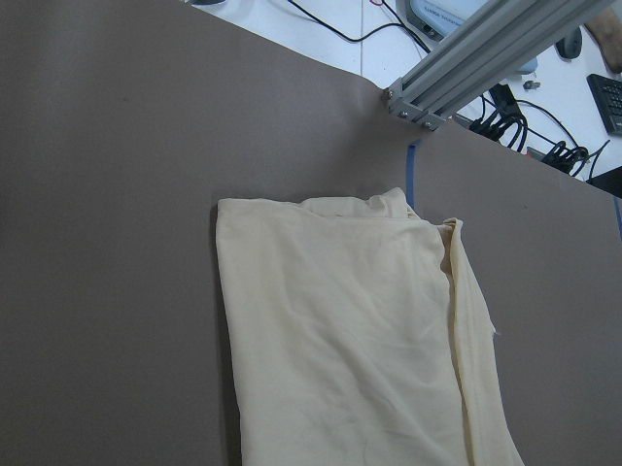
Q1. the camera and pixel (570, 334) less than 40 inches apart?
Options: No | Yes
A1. Yes

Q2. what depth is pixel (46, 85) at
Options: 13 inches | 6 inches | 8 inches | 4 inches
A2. 13 inches

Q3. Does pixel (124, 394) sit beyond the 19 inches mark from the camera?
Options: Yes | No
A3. No

